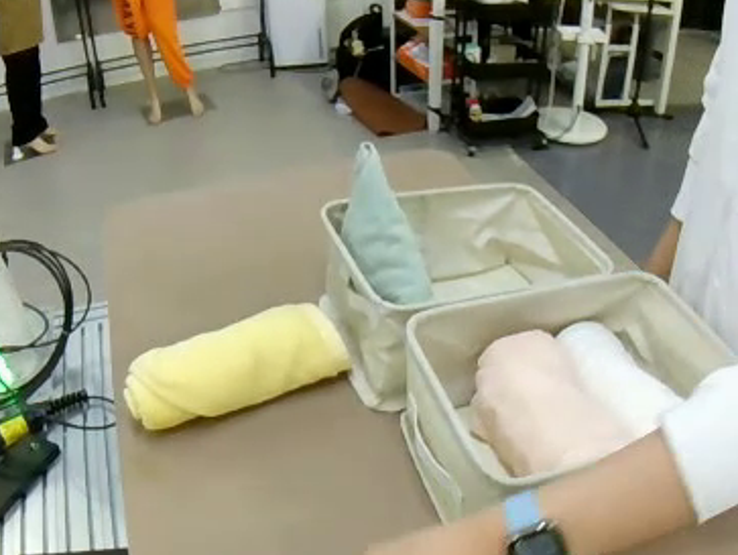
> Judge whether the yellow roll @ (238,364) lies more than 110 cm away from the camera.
No
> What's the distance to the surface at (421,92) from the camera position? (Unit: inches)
149.4 in
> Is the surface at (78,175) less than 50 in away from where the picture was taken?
No
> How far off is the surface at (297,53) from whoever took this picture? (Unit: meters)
4.206 m
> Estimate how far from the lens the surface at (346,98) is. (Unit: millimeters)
3699 mm
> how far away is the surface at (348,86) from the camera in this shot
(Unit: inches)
148.8 in
